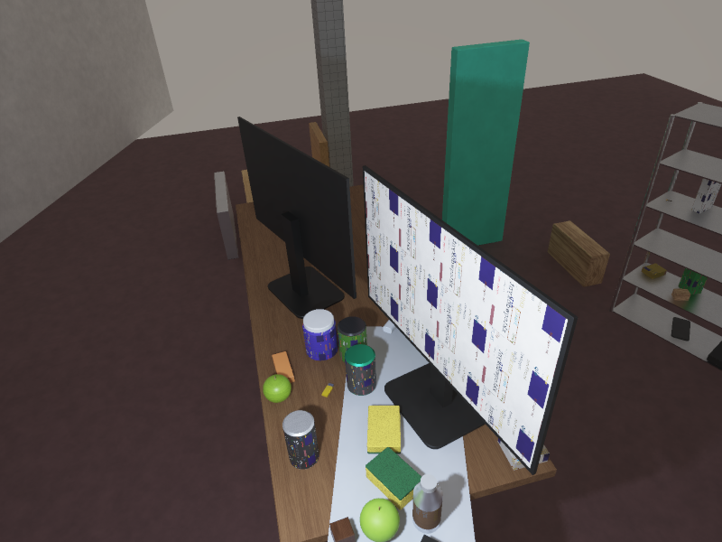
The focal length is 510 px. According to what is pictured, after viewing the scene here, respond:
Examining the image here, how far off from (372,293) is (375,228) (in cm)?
21.4

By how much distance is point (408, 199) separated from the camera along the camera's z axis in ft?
3.36

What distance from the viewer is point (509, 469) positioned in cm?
108.5

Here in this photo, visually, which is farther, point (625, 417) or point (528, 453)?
point (625, 417)

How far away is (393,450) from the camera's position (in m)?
1.12

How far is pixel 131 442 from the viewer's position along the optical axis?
6.963ft

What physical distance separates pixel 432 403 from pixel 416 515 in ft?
0.99

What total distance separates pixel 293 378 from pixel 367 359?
0.22 metres

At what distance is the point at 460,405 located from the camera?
1212 millimetres

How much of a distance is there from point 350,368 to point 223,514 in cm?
102.8

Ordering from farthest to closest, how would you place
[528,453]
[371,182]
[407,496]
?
[371,182]
[407,496]
[528,453]

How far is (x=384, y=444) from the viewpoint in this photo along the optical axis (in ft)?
3.65

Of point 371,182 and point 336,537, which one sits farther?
point 371,182

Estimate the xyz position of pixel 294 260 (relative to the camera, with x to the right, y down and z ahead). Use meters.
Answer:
(-0.195, -0.030, 1.502)

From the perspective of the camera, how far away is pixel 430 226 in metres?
0.98

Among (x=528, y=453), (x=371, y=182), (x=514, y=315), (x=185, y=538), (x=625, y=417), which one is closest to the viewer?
(x=514, y=315)

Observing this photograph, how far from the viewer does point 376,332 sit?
1.44 m

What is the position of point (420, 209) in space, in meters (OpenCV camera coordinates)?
(0.115, -0.120, 0.995)

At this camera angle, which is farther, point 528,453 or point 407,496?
point 407,496

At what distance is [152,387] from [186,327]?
16.08 inches

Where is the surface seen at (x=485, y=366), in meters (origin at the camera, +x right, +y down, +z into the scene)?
(0.234, 0.179, 0.964)

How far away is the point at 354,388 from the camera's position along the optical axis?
1.25 metres

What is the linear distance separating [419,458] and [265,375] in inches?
17.91
